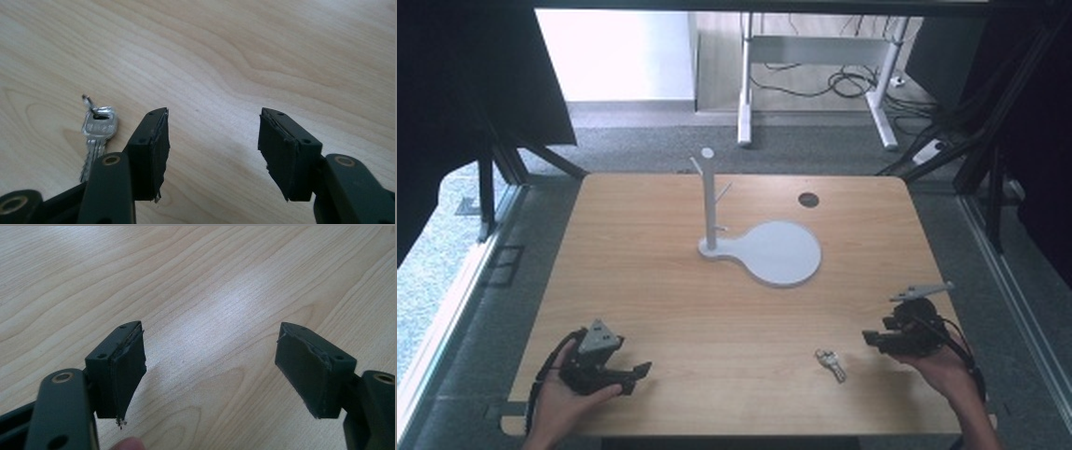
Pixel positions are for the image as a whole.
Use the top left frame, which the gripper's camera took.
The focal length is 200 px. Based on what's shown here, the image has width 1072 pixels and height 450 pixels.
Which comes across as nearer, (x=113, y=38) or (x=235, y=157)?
(x=235, y=157)

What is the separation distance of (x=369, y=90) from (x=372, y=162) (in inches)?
2.10

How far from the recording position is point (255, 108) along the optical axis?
0.154 m

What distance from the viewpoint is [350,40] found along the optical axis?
163 mm

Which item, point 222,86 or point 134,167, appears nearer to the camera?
point 134,167

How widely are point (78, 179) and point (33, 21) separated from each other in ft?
0.524

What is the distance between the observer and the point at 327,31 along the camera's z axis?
0.548 feet

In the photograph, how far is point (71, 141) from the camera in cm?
15.8

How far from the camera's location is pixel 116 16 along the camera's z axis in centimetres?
18.8

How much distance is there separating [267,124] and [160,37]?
129 mm

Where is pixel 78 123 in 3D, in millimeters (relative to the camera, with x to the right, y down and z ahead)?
(-95, 10, 162)

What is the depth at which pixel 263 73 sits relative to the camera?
161mm

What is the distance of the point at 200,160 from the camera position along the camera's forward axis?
147 mm

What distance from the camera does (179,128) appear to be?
0.506ft

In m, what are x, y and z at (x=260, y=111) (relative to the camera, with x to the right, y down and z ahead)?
(0.048, 0.000, 0.153)

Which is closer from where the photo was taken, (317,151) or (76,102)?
(317,151)

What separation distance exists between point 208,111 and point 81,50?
0.127 m
